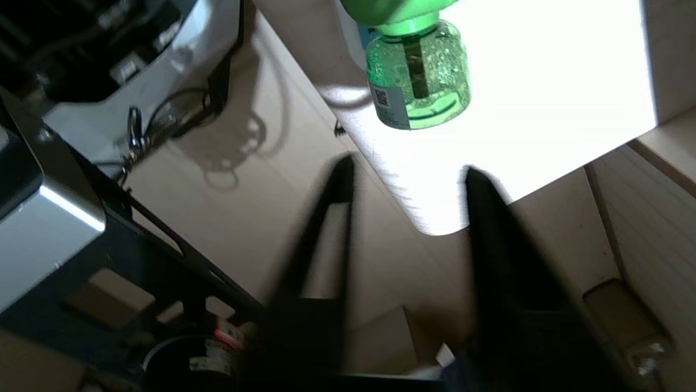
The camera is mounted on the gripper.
Which is farther out, point x=108, y=133 or point x=217, y=352? Answer in a sentence.
That would be point x=108, y=133.
Which would the camera see as farther away: point x=4, y=210 or point x=435, y=45? Tell me briefly.
point x=4, y=210
Out of point x=276, y=153 and point x=154, y=75, which is closer in? Answer in a sentence.
It's point x=154, y=75.
Give the depth of point x=12, y=152 relative to the camera. Tell me briefly.
Somewhere near 34.5 cm.
Tell me the distance between point x=4, y=210 and point x=108, y=133. Tell me briefly.
Around 51.1 cm.
